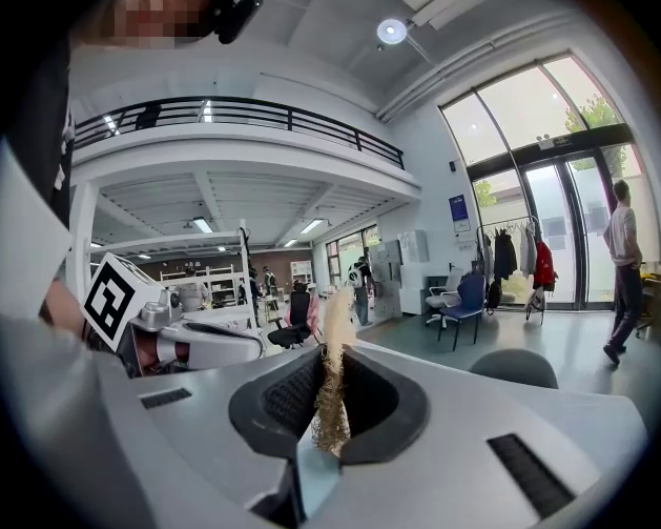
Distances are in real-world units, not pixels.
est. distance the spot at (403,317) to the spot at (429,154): 3.52 meters
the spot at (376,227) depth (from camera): 4.29 meters
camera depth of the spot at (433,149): 2.55 meters
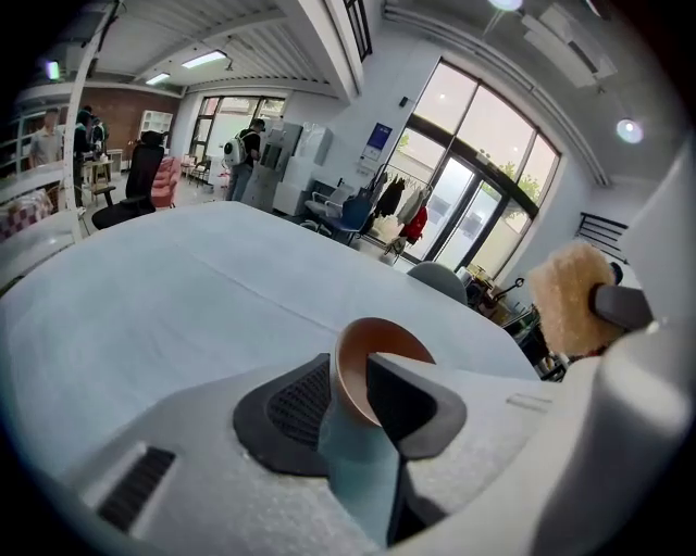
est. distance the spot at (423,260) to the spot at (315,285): 3.63 meters
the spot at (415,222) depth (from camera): 2.66 meters
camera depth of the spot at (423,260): 3.45 meters
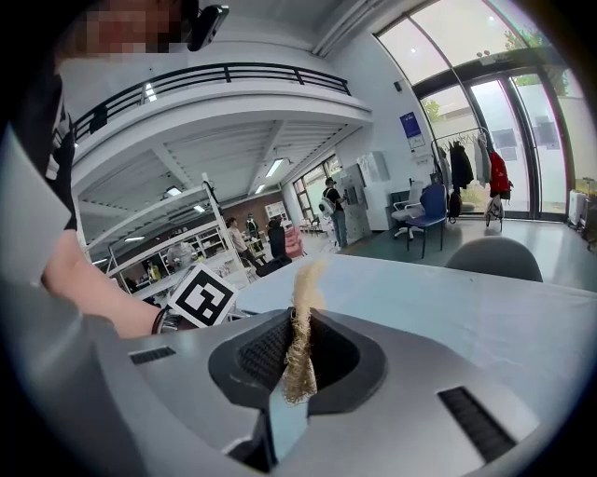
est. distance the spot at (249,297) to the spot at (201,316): 0.43 meters
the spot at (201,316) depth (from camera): 0.14 meters
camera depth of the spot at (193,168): 2.36 meters
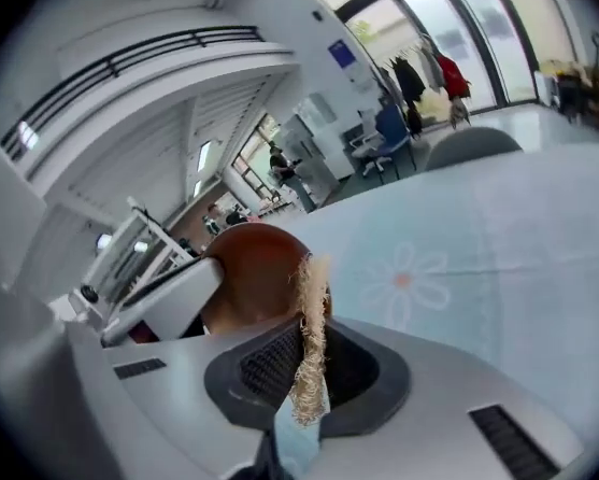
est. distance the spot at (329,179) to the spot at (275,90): 2.31 meters
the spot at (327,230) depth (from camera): 0.49 meters
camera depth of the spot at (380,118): 1.51 meters
